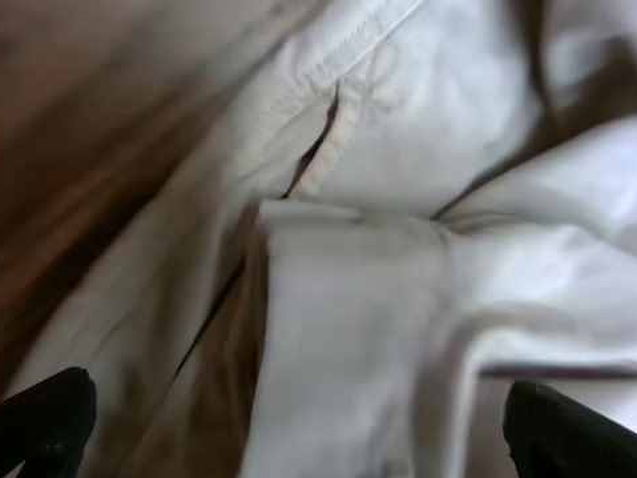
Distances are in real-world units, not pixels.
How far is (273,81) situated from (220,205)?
4.3 centimetres

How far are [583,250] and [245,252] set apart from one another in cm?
13.1

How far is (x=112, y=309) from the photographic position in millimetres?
140

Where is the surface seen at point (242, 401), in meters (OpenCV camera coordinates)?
(-0.028, 0.060, 0.157)

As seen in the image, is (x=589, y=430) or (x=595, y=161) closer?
(x=589, y=430)

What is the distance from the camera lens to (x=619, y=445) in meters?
0.066

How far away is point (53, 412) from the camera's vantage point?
78 millimetres

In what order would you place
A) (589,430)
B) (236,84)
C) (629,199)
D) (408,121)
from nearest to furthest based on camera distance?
(589,430), (236,84), (408,121), (629,199)

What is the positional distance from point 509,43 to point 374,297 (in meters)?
0.102

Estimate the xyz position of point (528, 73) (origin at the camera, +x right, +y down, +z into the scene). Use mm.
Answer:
(77, -61, 161)

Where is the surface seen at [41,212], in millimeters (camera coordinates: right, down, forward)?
(-83, -8, 126)

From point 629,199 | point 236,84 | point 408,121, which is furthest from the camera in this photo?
point 629,199

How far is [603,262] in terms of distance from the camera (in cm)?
17.4

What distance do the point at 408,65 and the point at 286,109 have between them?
4.5 cm

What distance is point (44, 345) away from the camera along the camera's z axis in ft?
0.449

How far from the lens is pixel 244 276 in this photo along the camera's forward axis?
0.497ft

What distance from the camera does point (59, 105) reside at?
12.0 centimetres

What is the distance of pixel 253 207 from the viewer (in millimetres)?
145

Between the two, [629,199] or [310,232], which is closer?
[310,232]

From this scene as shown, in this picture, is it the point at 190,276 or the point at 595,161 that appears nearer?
the point at 190,276

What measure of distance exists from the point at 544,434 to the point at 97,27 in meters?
0.146

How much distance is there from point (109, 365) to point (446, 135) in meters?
0.144

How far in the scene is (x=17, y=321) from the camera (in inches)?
5.23
